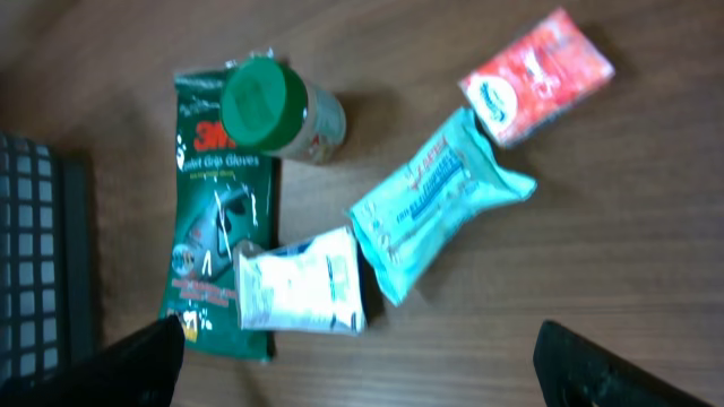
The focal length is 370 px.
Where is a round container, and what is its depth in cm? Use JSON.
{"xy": [283, 117], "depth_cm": 25.0}
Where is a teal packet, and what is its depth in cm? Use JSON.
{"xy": [450, 184], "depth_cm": 22.7}
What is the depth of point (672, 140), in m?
0.212
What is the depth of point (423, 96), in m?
0.289
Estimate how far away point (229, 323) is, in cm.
34.4
